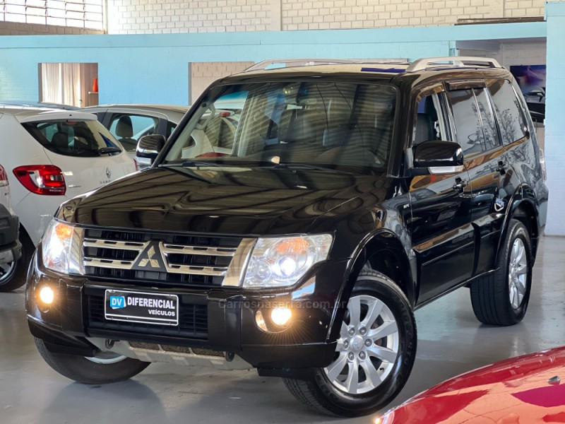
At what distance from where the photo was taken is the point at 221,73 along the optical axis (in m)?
21.4

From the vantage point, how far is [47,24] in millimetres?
21141

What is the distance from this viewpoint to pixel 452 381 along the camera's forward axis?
271cm

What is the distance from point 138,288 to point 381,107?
5.51 feet

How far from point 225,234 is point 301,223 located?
330 mm

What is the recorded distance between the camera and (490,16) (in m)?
17.8

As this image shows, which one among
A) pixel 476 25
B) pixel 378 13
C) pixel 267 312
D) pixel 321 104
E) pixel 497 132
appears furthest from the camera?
pixel 378 13

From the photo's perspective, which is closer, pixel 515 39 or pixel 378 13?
pixel 515 39

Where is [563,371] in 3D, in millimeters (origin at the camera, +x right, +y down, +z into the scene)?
(782, 442, 2508)

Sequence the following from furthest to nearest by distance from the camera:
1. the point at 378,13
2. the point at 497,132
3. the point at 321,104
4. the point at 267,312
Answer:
1. the point at 378,13
2. the point at 497,132
3. the point at 321,104
4. the point at 267,312

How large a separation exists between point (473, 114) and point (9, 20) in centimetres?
1670

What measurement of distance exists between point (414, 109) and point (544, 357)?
226 centimetres

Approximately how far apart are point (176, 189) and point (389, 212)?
1039mm

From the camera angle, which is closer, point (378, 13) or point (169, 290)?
point (169, 290)

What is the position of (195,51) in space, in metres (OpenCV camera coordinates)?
(-1.60, -2.95, 16.58)

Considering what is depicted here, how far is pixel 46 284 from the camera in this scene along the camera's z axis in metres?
4.18

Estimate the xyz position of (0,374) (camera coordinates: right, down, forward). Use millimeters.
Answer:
(-1564, 902, 5004)

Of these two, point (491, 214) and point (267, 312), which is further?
point (491, 214)

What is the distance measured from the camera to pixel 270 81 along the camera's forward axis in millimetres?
5172

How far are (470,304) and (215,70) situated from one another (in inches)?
608

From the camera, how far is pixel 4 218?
6.30m

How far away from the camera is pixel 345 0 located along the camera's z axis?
19359 millimetres

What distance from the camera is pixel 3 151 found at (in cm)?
693
